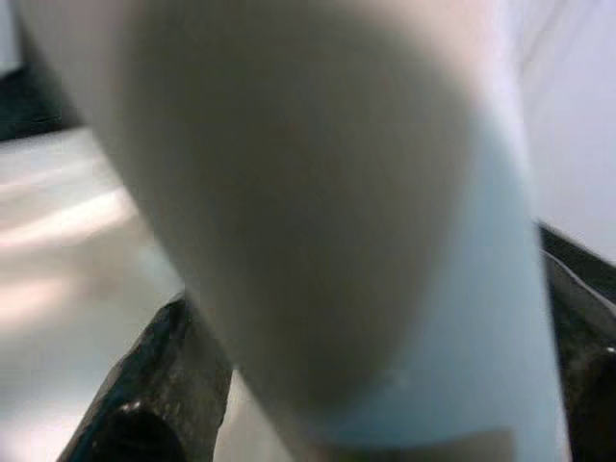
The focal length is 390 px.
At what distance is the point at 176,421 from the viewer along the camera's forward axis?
61 millimetres

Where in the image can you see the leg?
(318, 213)

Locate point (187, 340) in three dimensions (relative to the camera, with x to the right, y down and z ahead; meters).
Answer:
(-0.022, 0.021, 0.071)

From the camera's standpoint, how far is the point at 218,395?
77 millimetres

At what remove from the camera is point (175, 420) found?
61 millimetres

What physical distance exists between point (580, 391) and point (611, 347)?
1.4cm

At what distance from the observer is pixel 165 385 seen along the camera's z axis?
0.202 ft

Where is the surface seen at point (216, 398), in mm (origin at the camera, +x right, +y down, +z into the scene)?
(-18, 34, 76)

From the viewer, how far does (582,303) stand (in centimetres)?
6.6

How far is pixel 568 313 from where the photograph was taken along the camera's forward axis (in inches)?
2.61

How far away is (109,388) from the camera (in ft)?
0.202

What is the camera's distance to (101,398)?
0.062 metres
